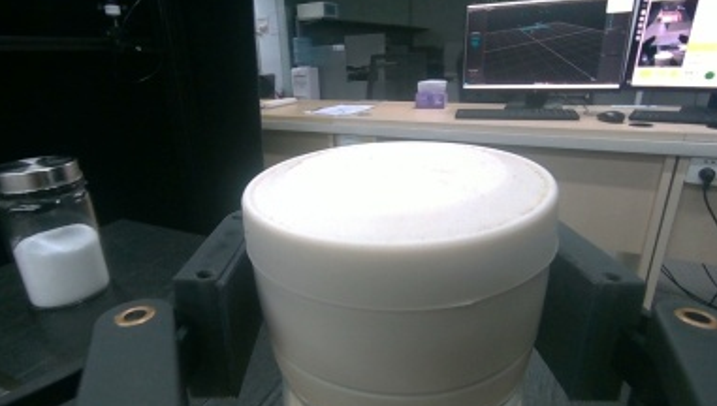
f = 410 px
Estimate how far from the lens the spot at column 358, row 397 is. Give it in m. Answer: 0.070 m.
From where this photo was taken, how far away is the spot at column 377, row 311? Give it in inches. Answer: 2.4 in.
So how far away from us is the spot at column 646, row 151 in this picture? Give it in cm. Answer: 127.6 cm.
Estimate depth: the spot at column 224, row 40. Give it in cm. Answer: 125.6 cm.
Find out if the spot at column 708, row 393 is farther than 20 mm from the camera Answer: Yes.
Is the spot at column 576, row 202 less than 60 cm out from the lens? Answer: No.
